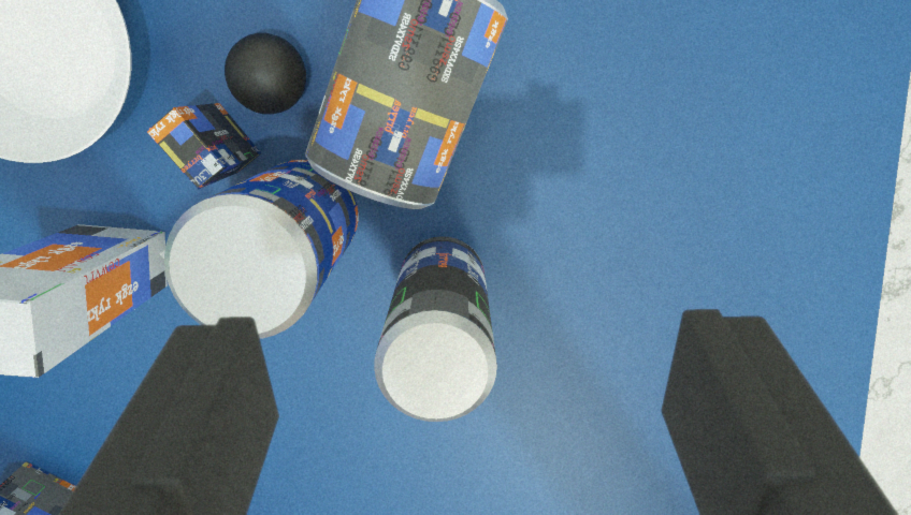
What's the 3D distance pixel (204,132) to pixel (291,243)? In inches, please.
4
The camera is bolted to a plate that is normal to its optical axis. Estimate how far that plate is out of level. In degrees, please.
16
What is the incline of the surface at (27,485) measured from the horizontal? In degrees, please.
90
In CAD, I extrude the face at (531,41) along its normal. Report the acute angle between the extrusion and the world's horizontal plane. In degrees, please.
90
